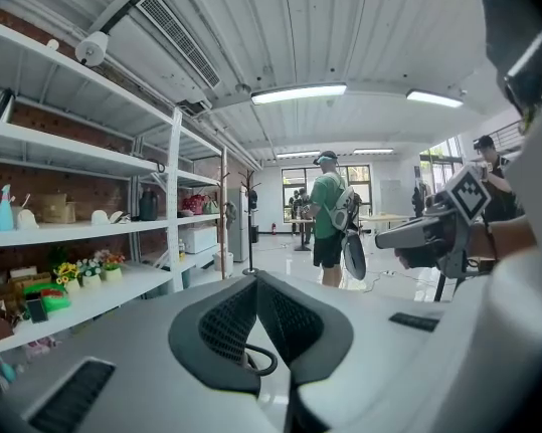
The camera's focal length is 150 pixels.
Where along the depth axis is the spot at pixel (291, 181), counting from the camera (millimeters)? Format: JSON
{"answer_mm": 5167}
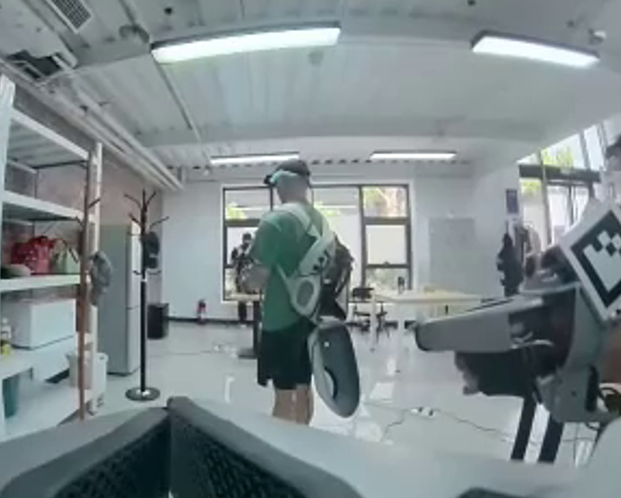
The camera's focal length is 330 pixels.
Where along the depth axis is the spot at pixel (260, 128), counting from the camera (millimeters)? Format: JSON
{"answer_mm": 4025}
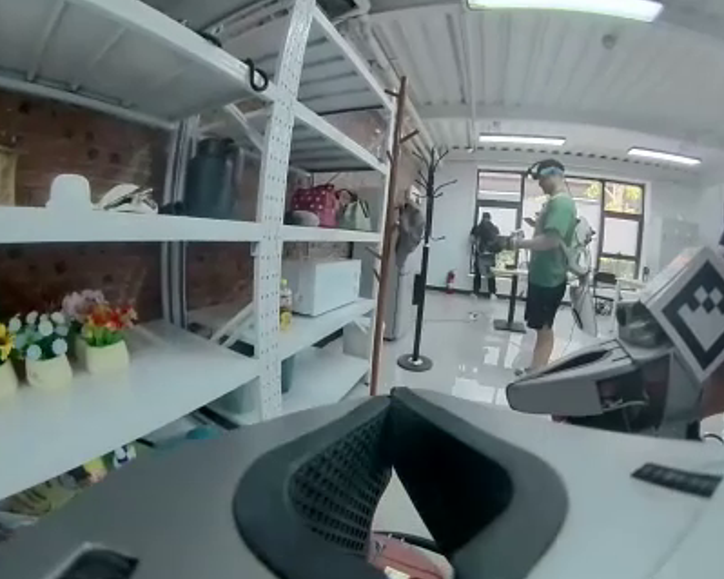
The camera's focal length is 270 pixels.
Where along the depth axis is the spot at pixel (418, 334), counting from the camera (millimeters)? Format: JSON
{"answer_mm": 2166}
